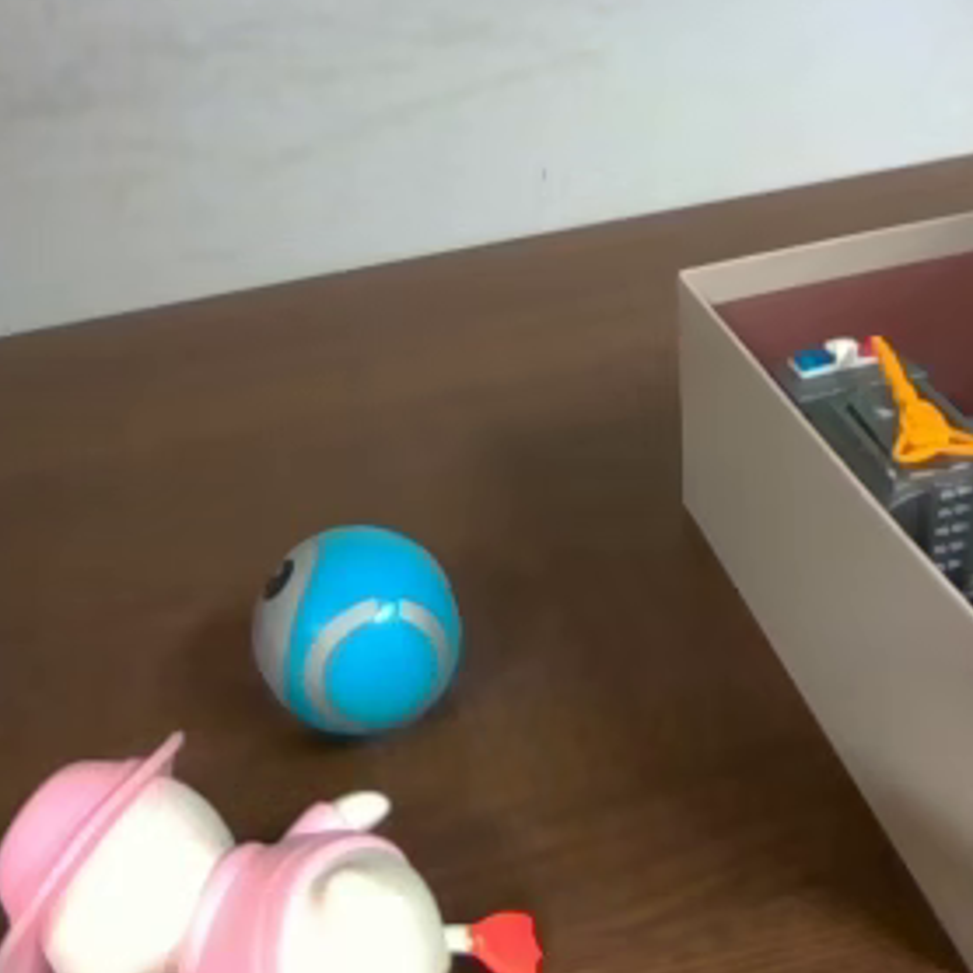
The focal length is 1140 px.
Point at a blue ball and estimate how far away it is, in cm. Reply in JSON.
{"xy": [362, 638], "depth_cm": 30.4}
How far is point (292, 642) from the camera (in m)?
0.30
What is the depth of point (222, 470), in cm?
47.0
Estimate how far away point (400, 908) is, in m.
0.24
